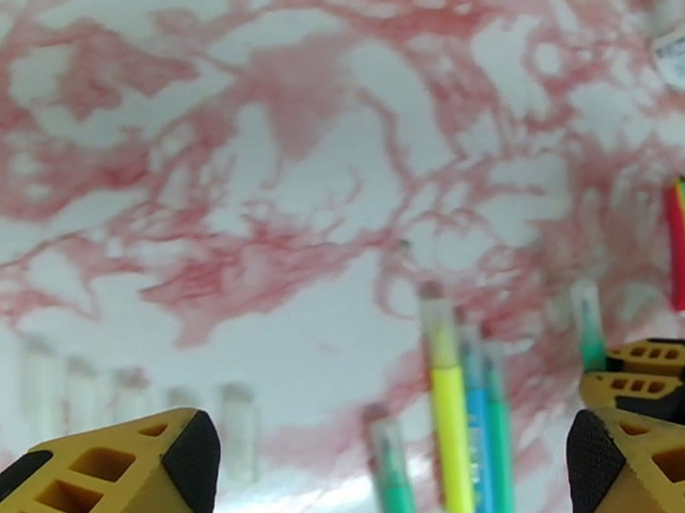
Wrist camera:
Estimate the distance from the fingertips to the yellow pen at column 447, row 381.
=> 15.5 centimetres.
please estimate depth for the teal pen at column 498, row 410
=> 25.1 centimetres.
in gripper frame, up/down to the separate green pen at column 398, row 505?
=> 15.0 centimetres down.
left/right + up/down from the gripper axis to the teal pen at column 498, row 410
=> 5.6 centimetres right, then 13.6 centimetres down.
